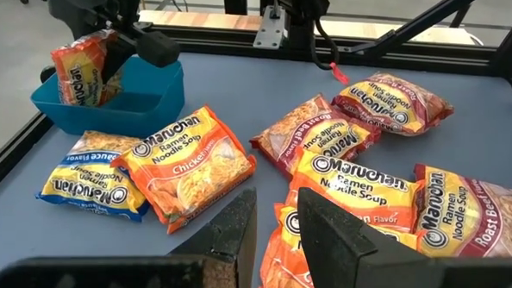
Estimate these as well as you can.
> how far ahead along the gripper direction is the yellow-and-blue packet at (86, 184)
~19.0 cm
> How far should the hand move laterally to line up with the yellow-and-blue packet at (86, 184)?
20.2 cm left
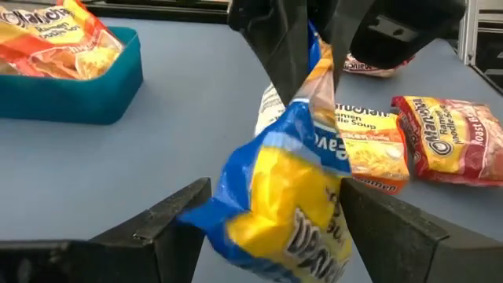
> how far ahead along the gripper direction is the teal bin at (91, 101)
~16.7 cm
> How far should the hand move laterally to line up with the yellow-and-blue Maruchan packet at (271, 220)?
0.5 cm left
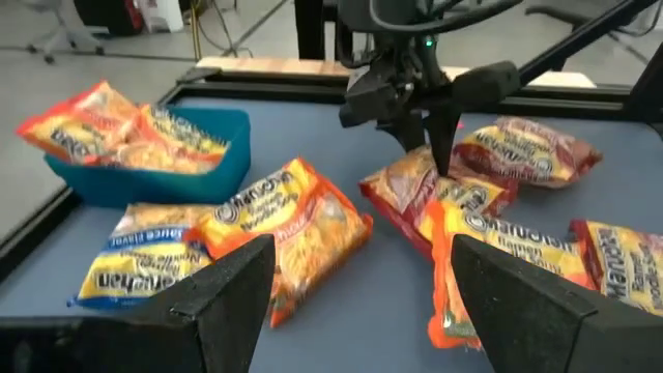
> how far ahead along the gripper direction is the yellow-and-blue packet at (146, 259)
~14.7 cm
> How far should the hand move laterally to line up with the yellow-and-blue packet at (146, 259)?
16.9 cm left
